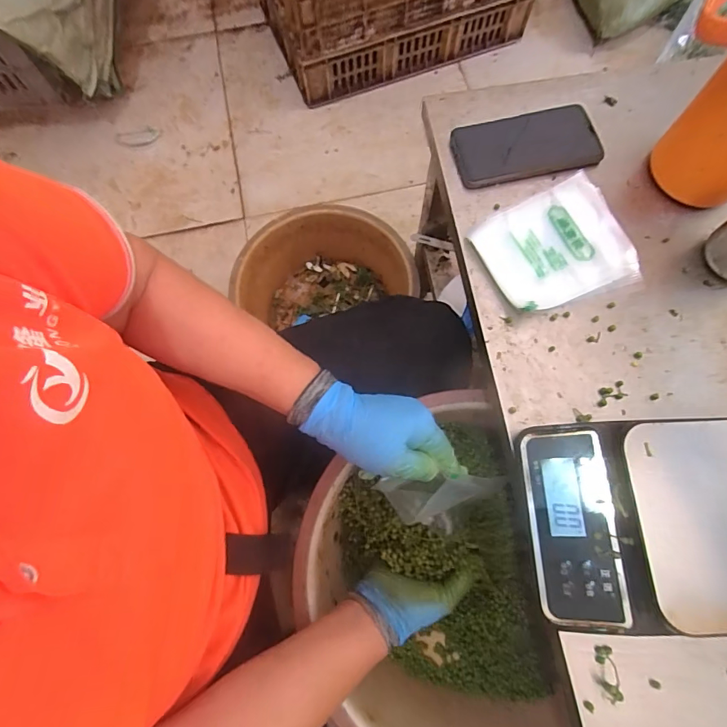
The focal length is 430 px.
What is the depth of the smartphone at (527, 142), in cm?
46.5
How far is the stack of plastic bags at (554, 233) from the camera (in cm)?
43.0
